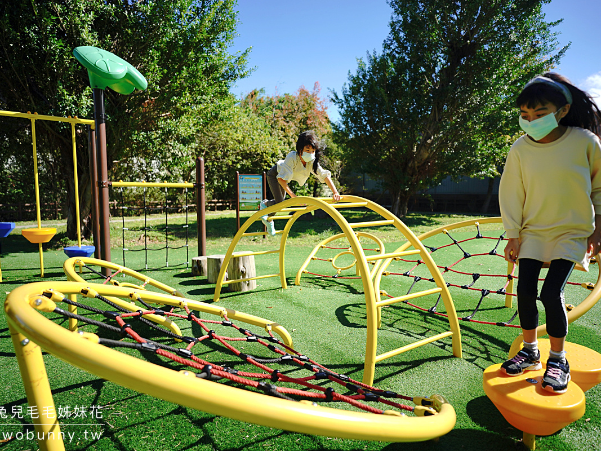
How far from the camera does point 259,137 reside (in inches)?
591

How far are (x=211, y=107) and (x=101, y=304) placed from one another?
6.96 metres

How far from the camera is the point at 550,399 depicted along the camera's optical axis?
1549 mm

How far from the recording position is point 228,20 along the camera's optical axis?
910 cm

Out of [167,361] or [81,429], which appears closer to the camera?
[81,429]

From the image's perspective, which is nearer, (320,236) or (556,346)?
(556,346)

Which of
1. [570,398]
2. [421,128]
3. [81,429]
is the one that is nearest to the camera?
[570,398]

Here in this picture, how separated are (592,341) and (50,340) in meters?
3.72

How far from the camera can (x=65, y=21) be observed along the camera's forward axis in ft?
24.2

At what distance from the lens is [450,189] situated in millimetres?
19351

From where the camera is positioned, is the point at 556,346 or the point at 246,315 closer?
the point at 556,346

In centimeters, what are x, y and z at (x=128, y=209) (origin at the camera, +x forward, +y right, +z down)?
(1466, -692, -62)

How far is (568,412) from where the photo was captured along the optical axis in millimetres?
1488

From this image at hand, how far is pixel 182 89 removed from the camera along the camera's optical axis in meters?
8.67

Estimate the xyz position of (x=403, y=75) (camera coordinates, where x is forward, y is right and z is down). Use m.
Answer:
(12.98, 3.79, -5.51)

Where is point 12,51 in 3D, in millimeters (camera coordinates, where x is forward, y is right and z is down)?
(7160, -5580, -3379)

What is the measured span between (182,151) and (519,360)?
30.1 feet

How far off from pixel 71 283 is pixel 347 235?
65.3 inches

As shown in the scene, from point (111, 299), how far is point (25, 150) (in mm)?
8274

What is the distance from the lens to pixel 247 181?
8971mm

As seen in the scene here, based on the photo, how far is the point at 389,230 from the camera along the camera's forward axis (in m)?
11.9

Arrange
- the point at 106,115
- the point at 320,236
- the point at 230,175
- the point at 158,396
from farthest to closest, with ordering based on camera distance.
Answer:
the point at 230,175 > the point at 320,236 > the point at 106,115 > the point at 158,396

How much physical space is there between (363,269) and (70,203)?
918cm
